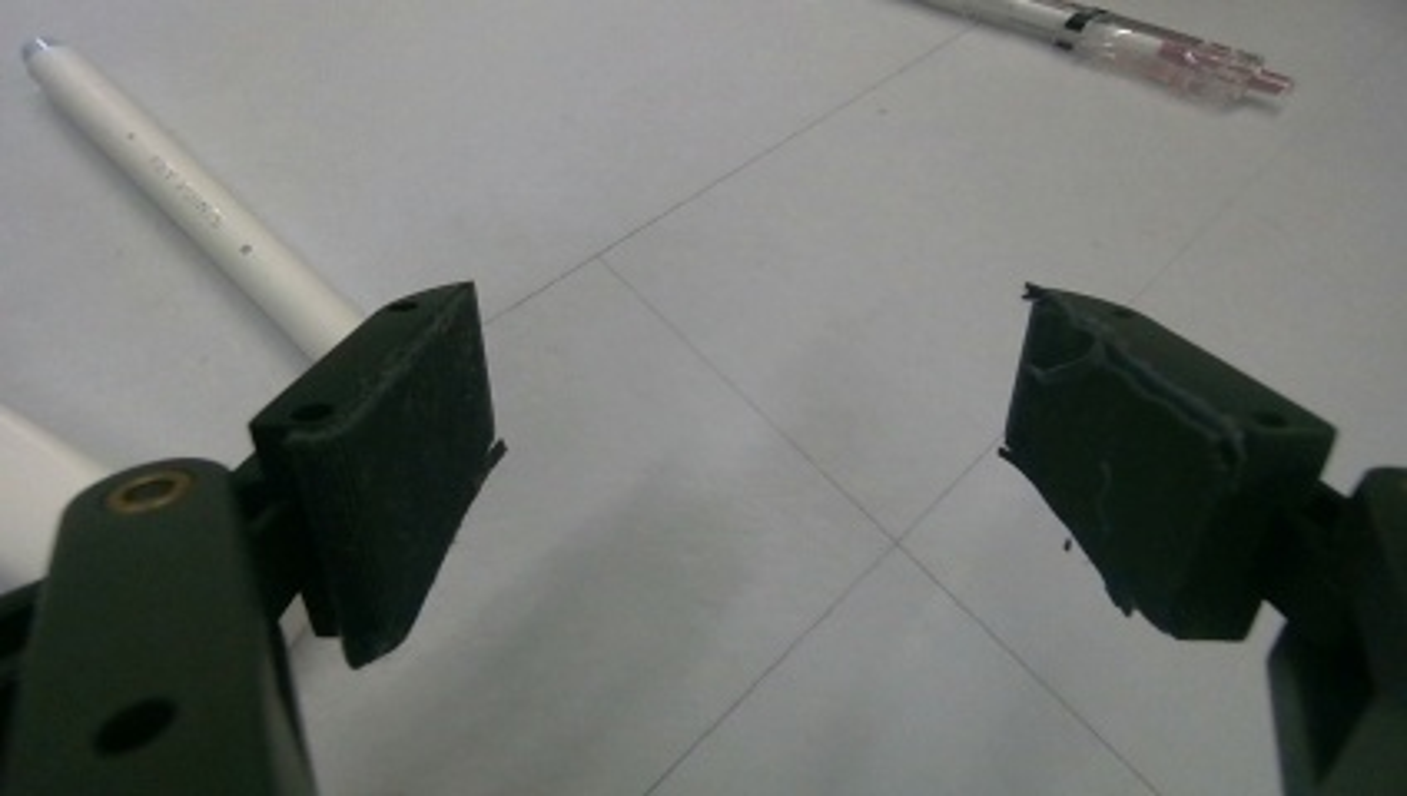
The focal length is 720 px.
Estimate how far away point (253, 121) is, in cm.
18.4
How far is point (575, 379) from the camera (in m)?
0.152
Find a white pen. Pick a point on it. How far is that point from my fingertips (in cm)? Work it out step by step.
Where the fingertips would meet: at (735, 367), depth ≈ 10.8 cm
White pen: at (180, 190), depth ≈ 15.8 cm
Ahead = object depth - fingertip depth = 15.8 - 10.8 = 5.0 cm
Right of the fingertips ≈ -12.0 cm
Down from the fingertips ≈ -4.1 cm
Total distance = sqrt(ahead^2 + right^2 + down^2) = sqrt(5.0^2 + (-12.0)^2 + (-4.1)^2) = 13.6 cm
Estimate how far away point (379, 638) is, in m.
0.076
